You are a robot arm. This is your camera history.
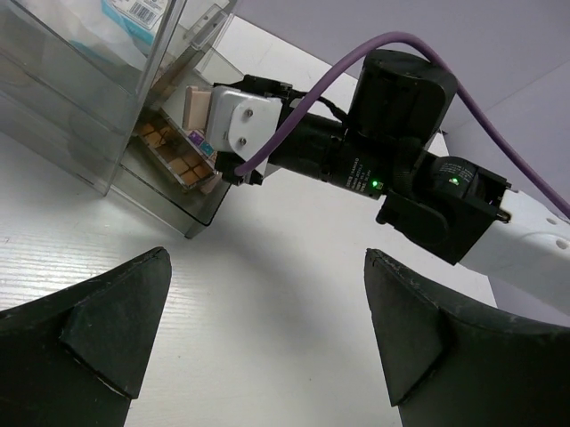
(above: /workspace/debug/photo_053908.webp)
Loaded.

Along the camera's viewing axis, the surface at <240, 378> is 380 millimeters out.
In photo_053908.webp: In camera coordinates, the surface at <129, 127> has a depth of 276 millimeters.
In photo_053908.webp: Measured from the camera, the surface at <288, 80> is 629 millimeters away.
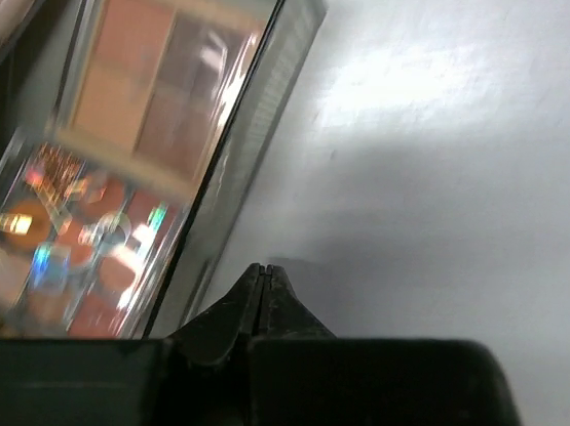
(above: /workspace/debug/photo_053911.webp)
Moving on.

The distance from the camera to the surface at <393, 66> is 141 millimeters.
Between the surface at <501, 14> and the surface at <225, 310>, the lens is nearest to the surface at <225, 310>.
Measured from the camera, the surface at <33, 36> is 157 millimeters away.
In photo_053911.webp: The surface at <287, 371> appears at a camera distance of 32 millimeters.
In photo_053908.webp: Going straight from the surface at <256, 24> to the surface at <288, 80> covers 120 millimeters.
